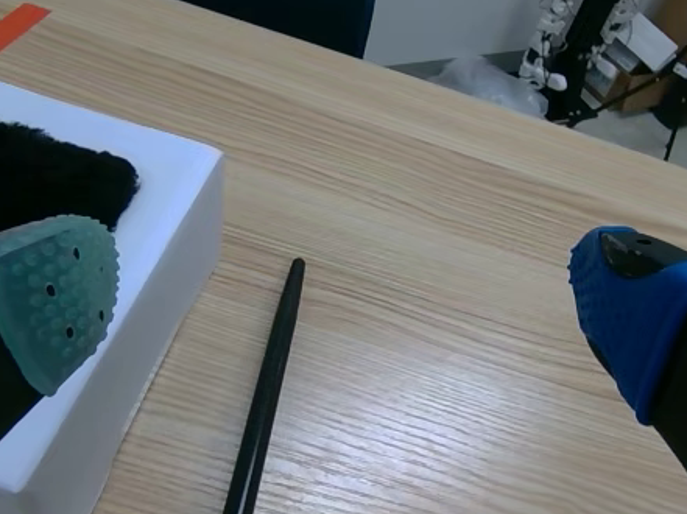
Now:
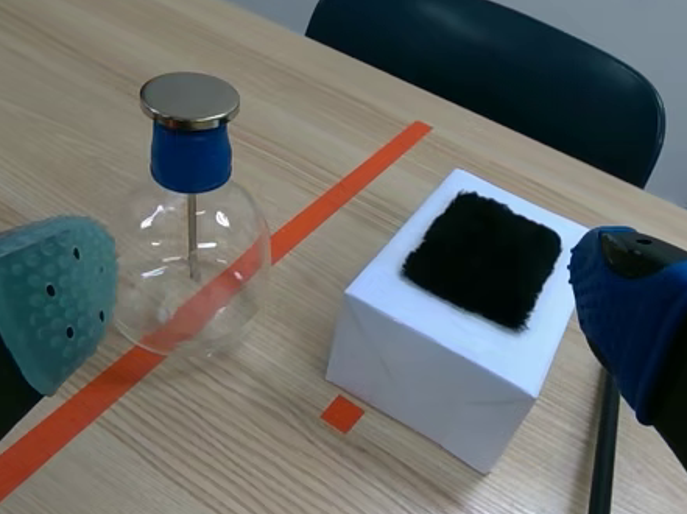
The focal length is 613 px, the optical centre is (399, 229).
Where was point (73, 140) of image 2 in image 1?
out of view
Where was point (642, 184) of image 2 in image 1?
[360, 50]
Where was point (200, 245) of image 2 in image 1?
out of view
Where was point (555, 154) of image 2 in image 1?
[236, 26]
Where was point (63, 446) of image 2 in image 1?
out of view
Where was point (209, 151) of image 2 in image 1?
out of view
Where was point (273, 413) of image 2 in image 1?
out of view
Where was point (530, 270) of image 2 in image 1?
hidden
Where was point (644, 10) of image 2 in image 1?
out of view
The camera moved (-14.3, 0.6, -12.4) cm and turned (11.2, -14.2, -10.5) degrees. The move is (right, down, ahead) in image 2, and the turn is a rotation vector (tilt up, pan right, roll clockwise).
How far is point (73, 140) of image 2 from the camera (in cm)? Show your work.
In image 1: out of view, so can't triangulate
Estimated depth ≈ 48.8 cm
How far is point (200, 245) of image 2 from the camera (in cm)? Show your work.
In image 1: out of view, so can't triangulate
Estimated depth ≈ 31.8 cm
